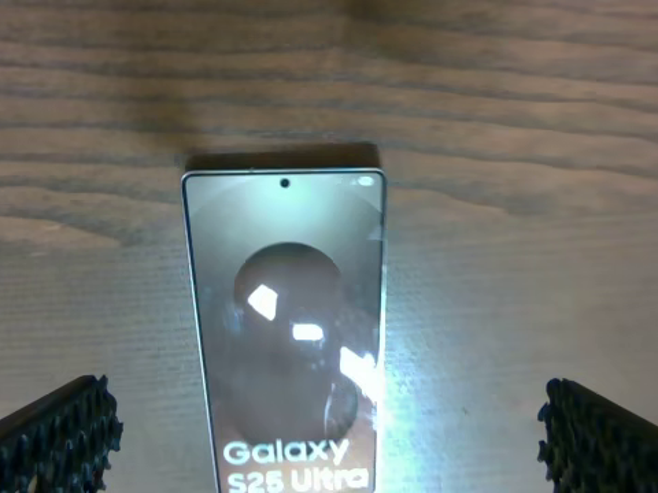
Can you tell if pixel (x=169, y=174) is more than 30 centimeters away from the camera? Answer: no
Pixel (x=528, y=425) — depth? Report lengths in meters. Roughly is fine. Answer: 0.23
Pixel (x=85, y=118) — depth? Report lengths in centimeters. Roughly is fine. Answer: 16
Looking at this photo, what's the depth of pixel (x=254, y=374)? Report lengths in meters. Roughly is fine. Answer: 0.19
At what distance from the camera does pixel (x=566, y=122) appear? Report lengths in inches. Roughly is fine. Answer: 7
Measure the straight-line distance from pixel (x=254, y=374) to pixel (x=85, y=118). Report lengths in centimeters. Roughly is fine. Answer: 12
